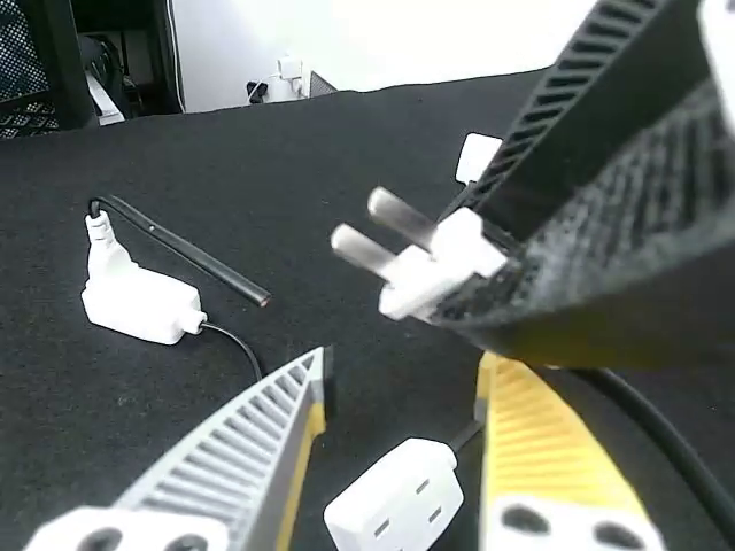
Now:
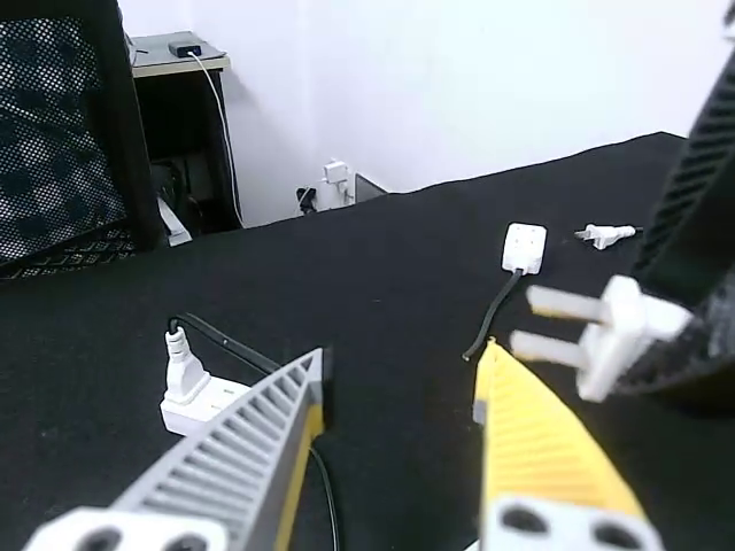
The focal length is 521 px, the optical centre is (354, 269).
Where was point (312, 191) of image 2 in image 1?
[264, 86]
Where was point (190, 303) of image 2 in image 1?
[119, 188]
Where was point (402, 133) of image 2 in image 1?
[364, 30]
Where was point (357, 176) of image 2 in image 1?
[313, 74]
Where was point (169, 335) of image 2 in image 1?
[90, 219]
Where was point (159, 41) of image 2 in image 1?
out of view
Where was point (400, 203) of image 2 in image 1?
[356, 102]
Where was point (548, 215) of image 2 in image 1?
[506, 128]
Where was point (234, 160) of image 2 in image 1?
[178, 42]
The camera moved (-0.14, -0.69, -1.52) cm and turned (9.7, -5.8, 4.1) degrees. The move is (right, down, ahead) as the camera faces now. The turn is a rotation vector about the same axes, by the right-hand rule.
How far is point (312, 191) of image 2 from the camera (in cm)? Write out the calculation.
Match in image 1: (264, 86)
Lens distortion: small
With the camera's turn undone = (264, 86) rotated by (-9.7, 5.8, -4.1) degrees = (311, 187)
Disparity in y = 187 − 191 = -4 px, too small to triangulate
Depth by eye ≈ 150.4 cm
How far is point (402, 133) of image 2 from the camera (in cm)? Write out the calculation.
Match in image 1: (364, 30)
Lens distortion: small
With the camera's turn undone = (364, 30) rotated by (-9.7, 5.8, -4.1) degrees = (402, 127)
Disparity in y = 127 − 133 = -6 px, too small to triangulate
Depth by eye ≈ 111.8 cm
